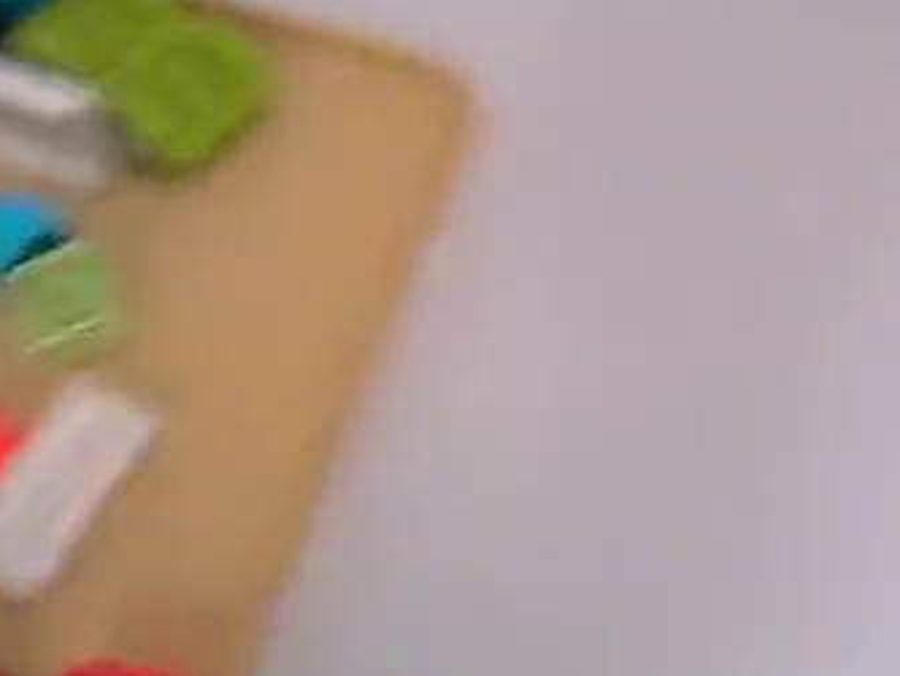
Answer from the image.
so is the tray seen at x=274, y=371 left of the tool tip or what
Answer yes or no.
yes
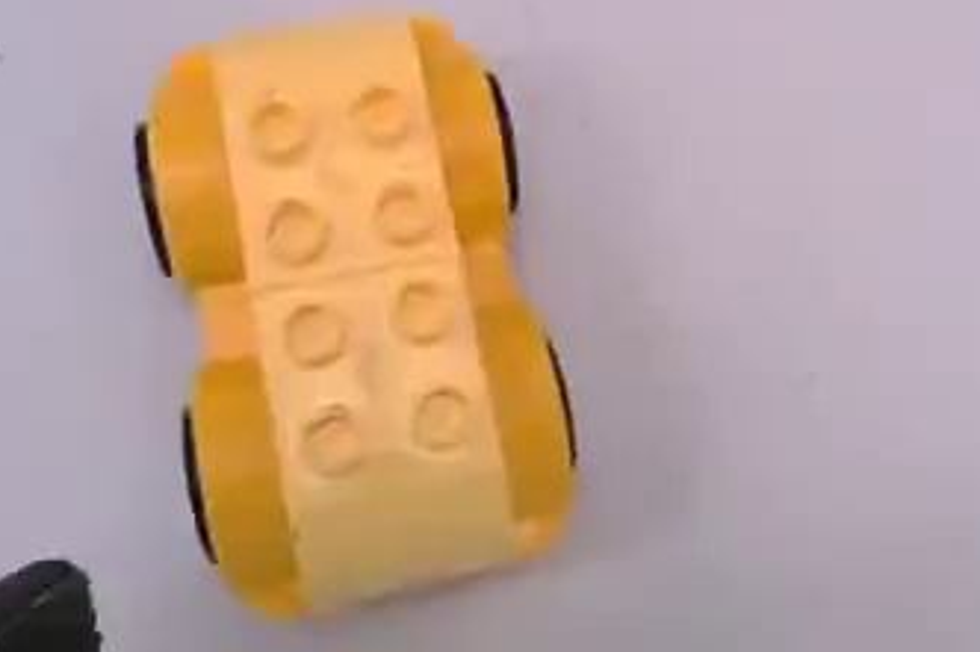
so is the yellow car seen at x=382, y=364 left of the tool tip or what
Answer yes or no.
yes
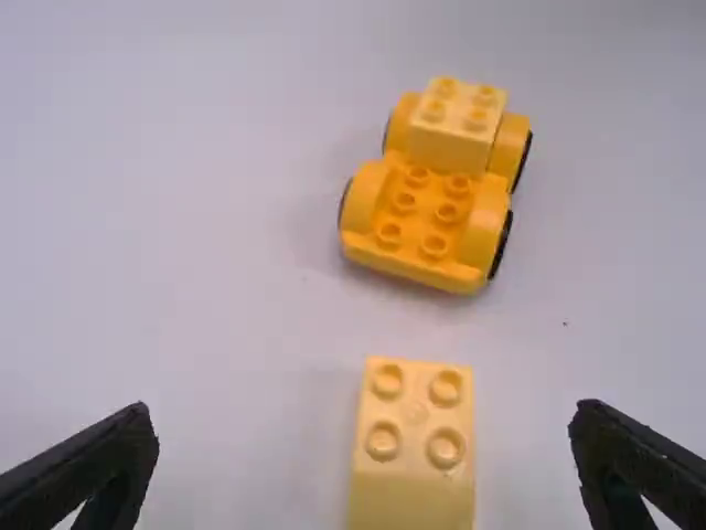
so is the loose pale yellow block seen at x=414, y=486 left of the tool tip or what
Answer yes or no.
no
